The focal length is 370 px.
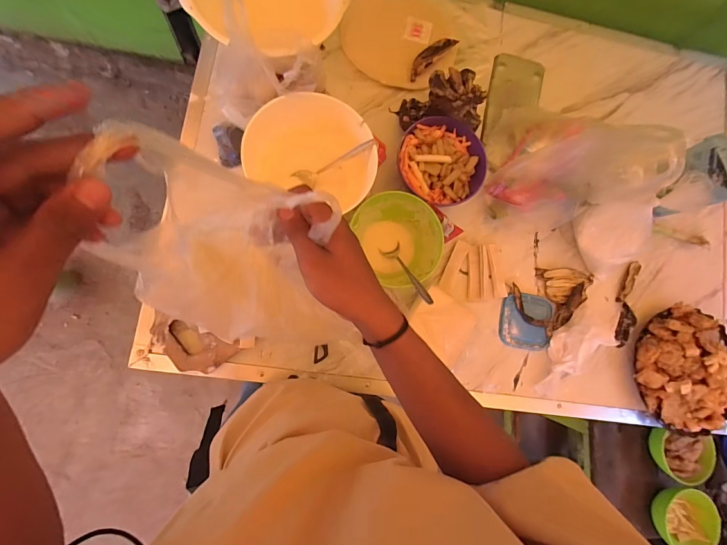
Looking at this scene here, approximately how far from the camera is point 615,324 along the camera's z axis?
67.9 centimetres

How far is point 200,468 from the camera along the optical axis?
43.5 cm

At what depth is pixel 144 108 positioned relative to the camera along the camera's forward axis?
53.23 inches

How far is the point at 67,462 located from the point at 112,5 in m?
1.356

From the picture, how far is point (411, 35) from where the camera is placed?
684mm

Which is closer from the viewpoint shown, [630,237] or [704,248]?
[630,237]

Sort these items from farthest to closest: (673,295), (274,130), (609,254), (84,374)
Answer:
(84,374)
(673,295)
(609,254)
(274,130)

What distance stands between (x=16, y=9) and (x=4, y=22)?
0.341ft

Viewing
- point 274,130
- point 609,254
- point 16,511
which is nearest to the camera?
point 16,511

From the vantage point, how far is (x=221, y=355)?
0.569 meters

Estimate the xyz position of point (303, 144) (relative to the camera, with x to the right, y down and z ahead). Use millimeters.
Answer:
(-96, -202, 576)

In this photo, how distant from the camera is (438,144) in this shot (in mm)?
603

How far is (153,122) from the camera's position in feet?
4.573

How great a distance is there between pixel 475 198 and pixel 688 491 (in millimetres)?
901

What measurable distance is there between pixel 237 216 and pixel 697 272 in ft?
2.890

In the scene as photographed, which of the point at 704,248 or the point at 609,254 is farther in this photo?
the point at 704,248

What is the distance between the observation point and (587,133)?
545 millimetres

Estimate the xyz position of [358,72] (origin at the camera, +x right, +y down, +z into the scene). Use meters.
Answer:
(-0.010, -0.362, 0.661)

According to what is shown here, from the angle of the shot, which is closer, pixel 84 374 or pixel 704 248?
pixel 704 248

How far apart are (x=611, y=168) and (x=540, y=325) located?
0.278 metres

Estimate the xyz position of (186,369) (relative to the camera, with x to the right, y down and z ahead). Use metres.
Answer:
(-0.271, 0.148, 0.558)

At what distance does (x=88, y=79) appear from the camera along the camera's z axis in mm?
1271

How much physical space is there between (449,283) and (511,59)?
0.458 m
